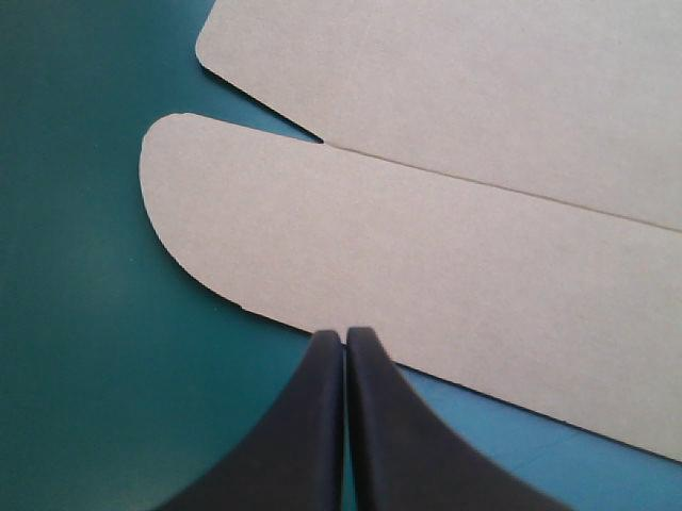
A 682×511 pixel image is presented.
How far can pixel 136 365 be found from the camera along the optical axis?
23.8 centimetres

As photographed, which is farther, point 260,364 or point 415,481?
point 260,364

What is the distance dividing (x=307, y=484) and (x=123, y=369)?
0.20 m

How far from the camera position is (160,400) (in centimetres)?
23.0

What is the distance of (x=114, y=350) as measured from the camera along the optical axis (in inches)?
9.52

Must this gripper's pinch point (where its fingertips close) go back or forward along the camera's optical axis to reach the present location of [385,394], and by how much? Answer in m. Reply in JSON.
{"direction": "back", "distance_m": 0.033}

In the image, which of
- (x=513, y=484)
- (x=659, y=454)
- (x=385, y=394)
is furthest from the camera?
(x=659, y=454)

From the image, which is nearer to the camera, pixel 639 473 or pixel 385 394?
pixel 385 394

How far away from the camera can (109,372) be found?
9.37 inches

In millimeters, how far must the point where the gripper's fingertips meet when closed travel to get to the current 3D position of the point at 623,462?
144

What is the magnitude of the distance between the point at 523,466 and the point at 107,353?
18.4cm

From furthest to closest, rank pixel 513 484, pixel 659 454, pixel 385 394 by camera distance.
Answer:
pixel 659 454
pixel 385 394
pixel 513 484

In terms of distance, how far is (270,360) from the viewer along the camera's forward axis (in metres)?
0.23

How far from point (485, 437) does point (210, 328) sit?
126 millimetres

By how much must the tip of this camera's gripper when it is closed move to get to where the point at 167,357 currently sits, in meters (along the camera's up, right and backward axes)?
(-0.026, -0.078, -0.118)

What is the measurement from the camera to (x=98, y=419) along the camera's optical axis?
0.753ft

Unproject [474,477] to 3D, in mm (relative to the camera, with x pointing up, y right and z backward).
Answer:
(-30, 16, -64)

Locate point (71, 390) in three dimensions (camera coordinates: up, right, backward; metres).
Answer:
(-0.072, -0.117, -0.236)

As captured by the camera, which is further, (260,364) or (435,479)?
(260,364)

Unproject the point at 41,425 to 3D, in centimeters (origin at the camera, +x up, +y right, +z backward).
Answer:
(-8.5, -12.8, -23.1)

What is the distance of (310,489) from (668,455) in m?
0.19

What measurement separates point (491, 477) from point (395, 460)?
12mm

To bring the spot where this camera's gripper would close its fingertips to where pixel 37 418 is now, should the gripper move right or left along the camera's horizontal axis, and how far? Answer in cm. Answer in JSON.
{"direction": "left", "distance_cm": 13.2}

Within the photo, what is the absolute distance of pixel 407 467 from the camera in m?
0.07

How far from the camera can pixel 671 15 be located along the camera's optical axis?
0.869 ft

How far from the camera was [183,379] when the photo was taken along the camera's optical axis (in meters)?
0.23
